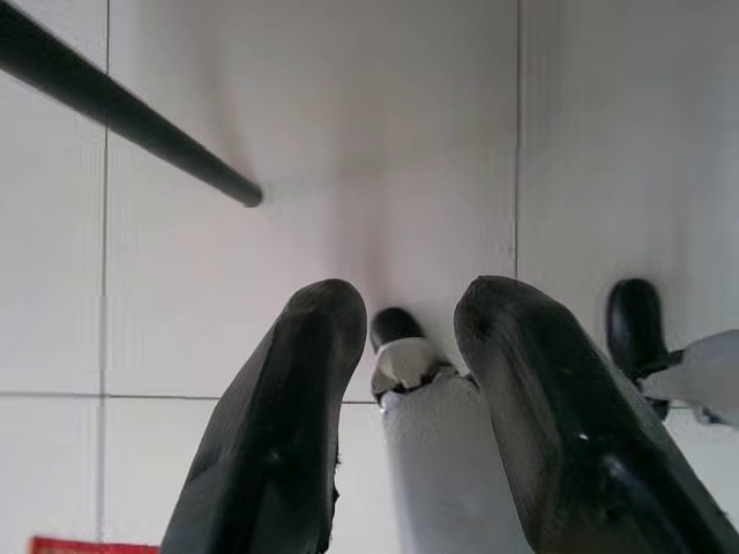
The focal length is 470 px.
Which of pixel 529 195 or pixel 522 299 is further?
pixel 529 195

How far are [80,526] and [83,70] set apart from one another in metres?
0.700

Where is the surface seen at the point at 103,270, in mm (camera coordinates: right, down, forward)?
(-384, -8, 670)

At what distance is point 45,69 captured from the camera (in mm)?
235

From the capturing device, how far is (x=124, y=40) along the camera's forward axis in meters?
0.699

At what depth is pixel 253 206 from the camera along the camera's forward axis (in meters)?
0.660

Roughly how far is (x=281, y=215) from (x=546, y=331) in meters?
0.622

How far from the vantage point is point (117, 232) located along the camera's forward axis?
0.668m

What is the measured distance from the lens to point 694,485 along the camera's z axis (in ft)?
0.200

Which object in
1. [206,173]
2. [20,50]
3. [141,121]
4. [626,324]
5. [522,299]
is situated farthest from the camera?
[626,324]

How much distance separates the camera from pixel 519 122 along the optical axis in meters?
0.666

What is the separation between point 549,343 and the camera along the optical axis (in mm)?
69

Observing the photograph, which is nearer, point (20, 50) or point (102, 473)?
point (20, 50)

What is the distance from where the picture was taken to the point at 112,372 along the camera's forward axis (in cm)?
67.8

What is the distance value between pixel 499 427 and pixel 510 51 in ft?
2.310

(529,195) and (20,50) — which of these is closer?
(20,50)

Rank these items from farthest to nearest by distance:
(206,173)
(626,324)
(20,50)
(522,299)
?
1. (626,324)
2. (206,173)
3. (20,50)
4. (522,299)

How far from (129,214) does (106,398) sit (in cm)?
27.2

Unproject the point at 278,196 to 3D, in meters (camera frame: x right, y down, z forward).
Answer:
(-0.133, -0.112, 0.667)

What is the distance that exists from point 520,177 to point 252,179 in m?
0.376

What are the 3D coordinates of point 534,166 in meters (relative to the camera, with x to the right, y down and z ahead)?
(0.225, -0.153, 0.661)

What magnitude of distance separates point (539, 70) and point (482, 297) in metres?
0.686

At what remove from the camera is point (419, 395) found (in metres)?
0.248
